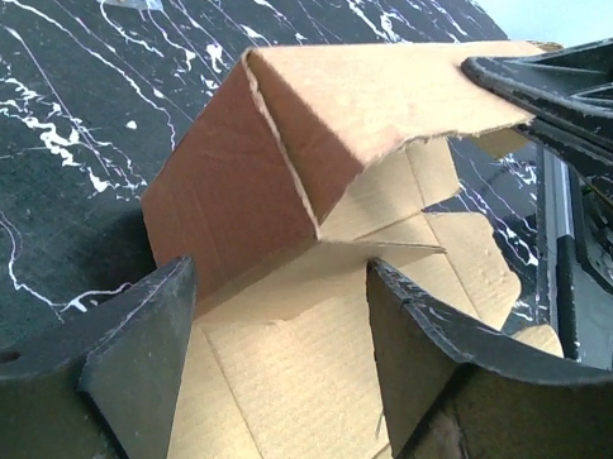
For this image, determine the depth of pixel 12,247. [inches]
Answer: Around 6.5 inches.
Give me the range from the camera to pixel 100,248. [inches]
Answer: Around 7.3 inches.
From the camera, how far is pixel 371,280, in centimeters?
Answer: Around 14.2 centimeters.
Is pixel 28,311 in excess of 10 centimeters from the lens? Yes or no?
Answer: Yes.
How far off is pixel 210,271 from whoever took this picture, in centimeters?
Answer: Around 15.2 centimeters.
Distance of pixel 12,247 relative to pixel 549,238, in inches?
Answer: Around 16.8 inches.
